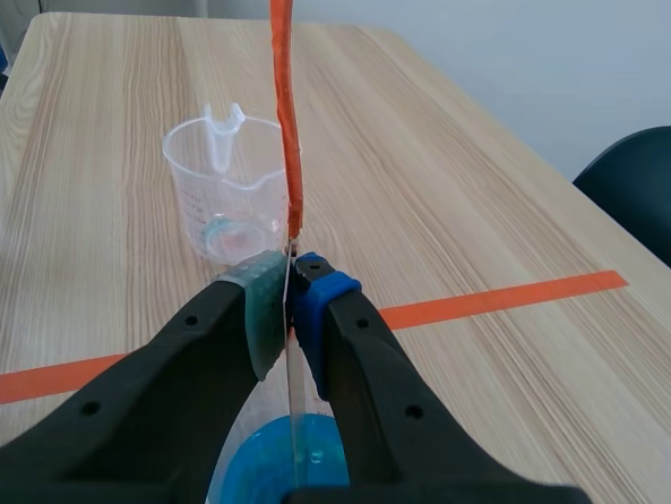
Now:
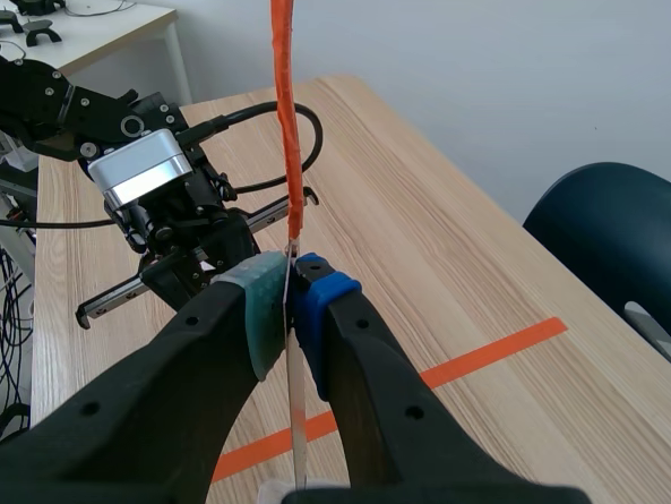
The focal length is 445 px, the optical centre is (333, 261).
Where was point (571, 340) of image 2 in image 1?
[635, 298]
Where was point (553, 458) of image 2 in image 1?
[621, 415]
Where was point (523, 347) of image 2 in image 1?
[577, 292]
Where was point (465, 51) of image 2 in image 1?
[509, 34]
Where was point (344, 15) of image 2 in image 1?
out of view
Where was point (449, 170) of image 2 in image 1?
[491, 122]
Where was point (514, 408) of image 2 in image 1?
[569, 353]
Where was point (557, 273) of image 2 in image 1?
[612, 231]
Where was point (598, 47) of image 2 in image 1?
[651, 45]
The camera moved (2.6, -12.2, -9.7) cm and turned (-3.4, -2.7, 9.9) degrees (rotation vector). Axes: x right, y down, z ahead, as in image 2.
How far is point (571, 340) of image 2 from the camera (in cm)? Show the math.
In image 1: (635, 298)
Lens distortion: small
With the camera's turn undone = (635, 298) rotated by (3.4, 2.7, -9.9) degrees = (666, 216)
Parallax in y = 216 - 340 = -124 px
Pixels from centre = 216 - 261 = -45 px
Depth = (focal length · move down - pixels from centre · move ahead) / parallax = (445 · (-12.2) - (-45) · (-9.7)) / (-124) = (-5429 - 436.5) / (-124) = -5865.5 / (-124) = 47.3 cm
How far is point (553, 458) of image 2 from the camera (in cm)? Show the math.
In image 1: (621, 415)
Lens distortion: small
With the camera's turn undone = (621, 415) rotated by (3.4, 2.7, -9.9) degrees = (667, 337)
Parallax in y = 337 - 458 = -121 px
Pixels from centre = 337 - 261 = 76 px
Depth = (focal length · move down - pixels from centre · move ahead) / parallax = (445 · (-12.2) - 76 · (-9.7)) / (-121) = (-5429 - (-737.2)) / (-121) = -4691.8 / (-121) = 38.8 cm
